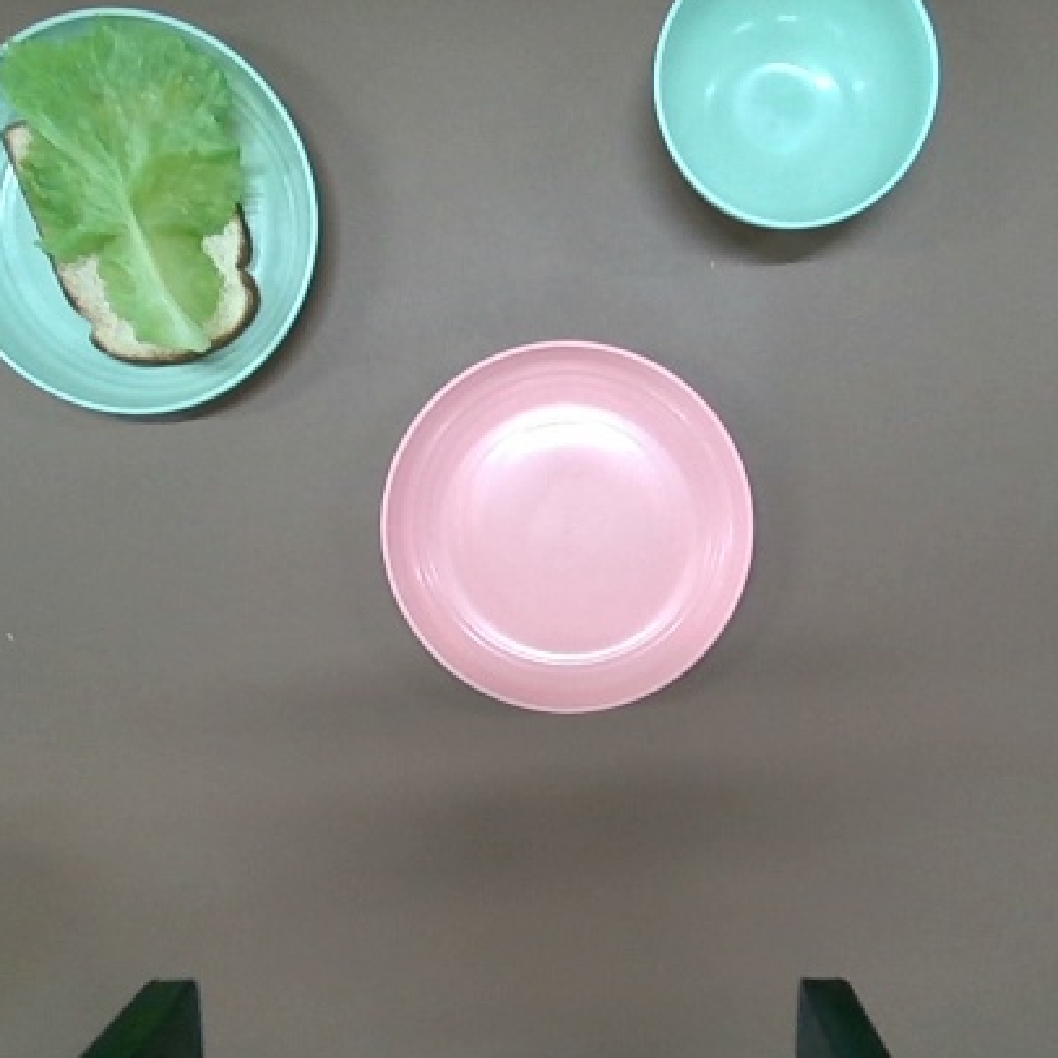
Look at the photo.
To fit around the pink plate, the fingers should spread 7.7 inches.
